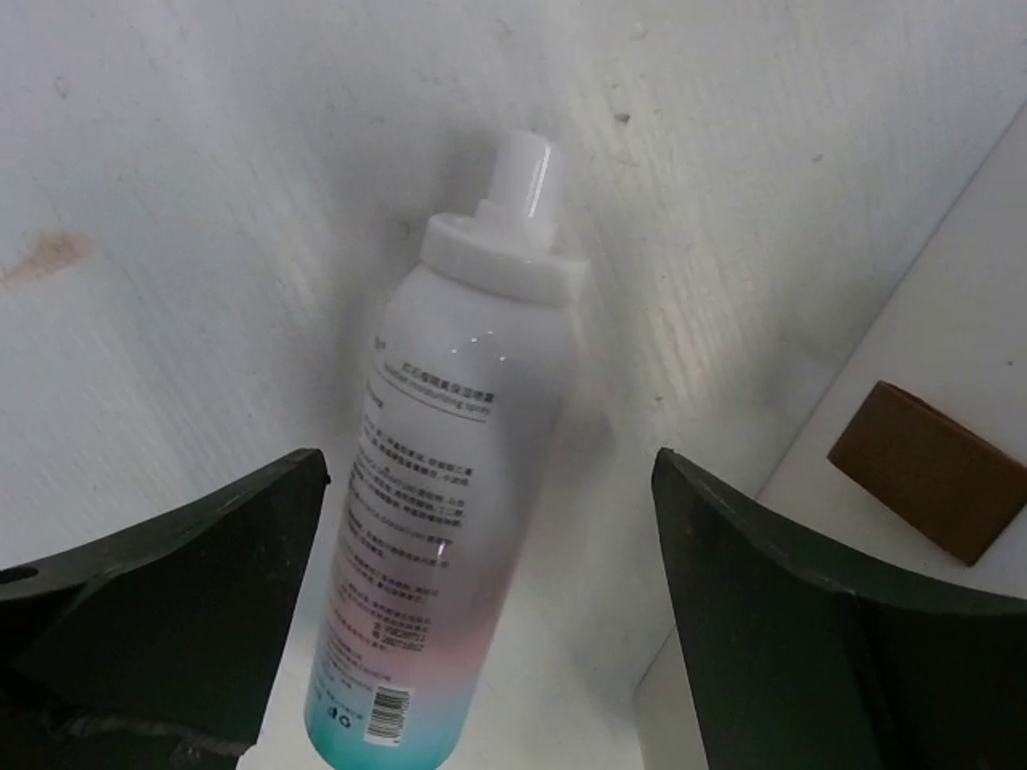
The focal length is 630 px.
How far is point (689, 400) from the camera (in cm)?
16.5
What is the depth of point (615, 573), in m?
0.187
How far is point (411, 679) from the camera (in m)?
0.144
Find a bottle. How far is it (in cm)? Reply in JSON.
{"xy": [472, 369], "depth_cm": 11.7}
